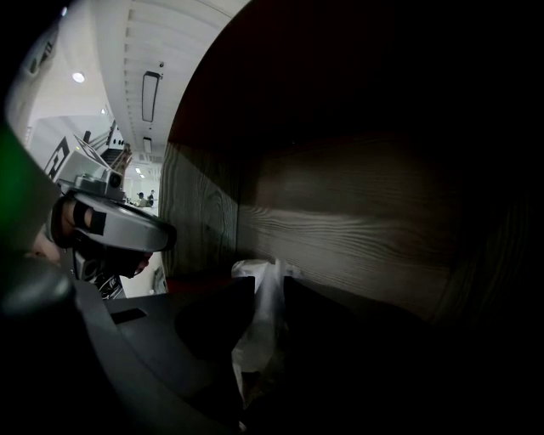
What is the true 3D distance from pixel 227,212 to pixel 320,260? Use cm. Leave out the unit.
17.3
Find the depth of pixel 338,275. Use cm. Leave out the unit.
12.2
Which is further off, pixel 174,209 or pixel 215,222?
pixel 215,222
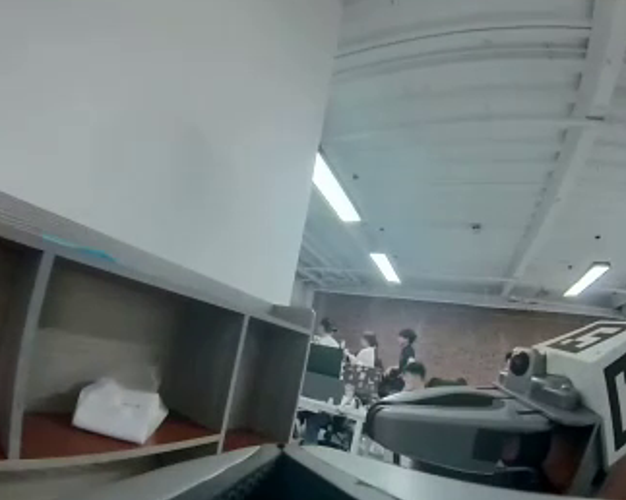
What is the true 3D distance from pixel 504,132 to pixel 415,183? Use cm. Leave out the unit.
97.8
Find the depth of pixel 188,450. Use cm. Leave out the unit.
39.6
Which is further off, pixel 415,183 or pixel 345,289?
pixel 345,289
